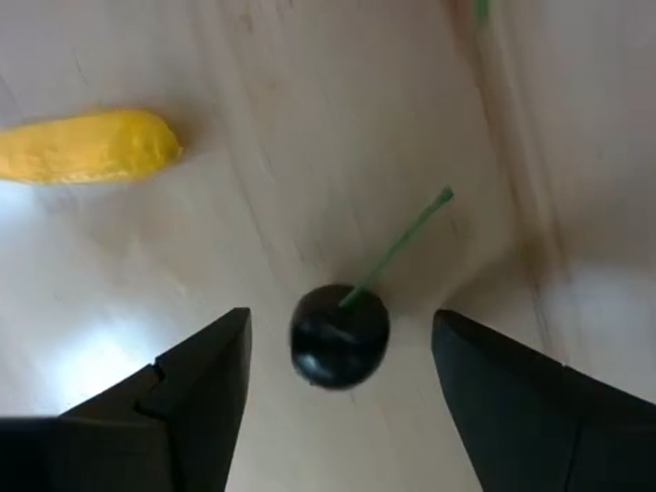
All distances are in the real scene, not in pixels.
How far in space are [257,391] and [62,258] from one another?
75 millimetres

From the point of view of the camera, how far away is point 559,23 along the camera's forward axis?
0.289 ft

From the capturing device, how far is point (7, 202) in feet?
0.420

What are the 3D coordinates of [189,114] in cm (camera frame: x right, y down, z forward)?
(-3.4, -3.2, 10.6)

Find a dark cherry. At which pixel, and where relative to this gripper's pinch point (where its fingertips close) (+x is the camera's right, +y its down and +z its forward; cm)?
(339,335), offset (-0.1, 0.0, -0.7)

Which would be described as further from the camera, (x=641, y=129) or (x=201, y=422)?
(x=641, y=129)

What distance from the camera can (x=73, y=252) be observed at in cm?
13.1

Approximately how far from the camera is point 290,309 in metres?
0.124

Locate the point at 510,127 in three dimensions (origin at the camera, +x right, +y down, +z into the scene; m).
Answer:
(0.039, -0.025, 0.097)

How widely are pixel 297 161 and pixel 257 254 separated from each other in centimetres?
2.8

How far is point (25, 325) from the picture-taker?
149 millimetres

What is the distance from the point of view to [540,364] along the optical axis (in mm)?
77

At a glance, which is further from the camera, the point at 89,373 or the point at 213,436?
the point at 89,373

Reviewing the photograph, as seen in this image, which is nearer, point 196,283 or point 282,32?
point 282,32

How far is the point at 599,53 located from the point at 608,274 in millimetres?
49

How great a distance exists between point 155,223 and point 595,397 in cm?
10.8

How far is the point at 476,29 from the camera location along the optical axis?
90mm

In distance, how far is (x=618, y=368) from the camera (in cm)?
11.6
